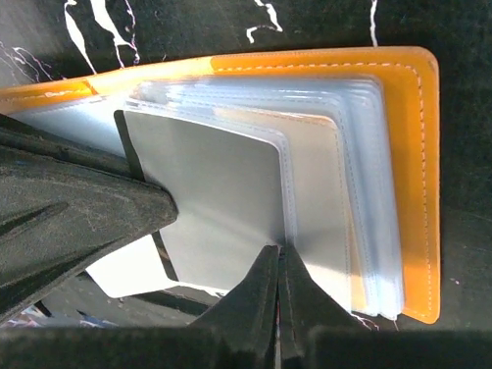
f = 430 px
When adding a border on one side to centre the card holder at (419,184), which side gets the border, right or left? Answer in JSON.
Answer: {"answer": "right"}
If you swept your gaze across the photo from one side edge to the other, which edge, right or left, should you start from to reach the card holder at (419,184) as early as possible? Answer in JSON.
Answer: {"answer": "right"}
